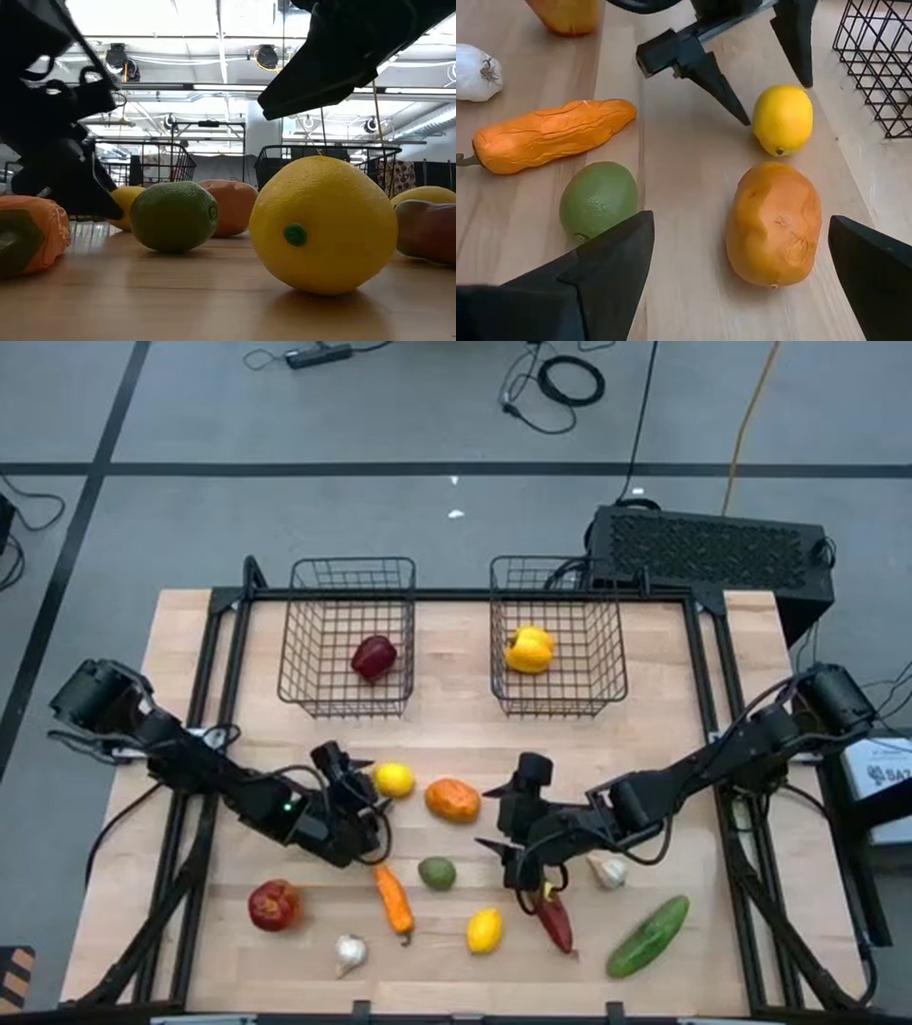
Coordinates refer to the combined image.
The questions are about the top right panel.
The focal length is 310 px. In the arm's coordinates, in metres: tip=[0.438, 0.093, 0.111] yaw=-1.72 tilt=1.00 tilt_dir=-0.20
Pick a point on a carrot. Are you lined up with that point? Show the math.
Carrot: at (553, 135)
Where the gripper would land if it went straight down: (719, 305)
Error right in the picture: about -0.128 m
Error up in the picture: about 0.108 m
Picture right, in the arm's axes = (cos(yaw), sin(yaw)) = (cos(-1.72), sin(-1.72)) = (-0.149, -0.989)
Picture up, in the arm's axes = (-sin(yaw), cos(yaw)) = (0.989, -0.149)
Move = error right * picture right + error up * picture up = -0.128 * (-0.149, -0.989) + 0.108 * (0.989, -0.149) = (0.126, 0.111) m
New position = tip + move = (0.438, 0.093) + (0.126, 0.111) = (0.564, 0.204) m
Length of the move = sqrt(0.126^2 + 0.111^2) = 0.168 m
Lined up (within 0.02 m)? 0.168 >= 0.02, so no
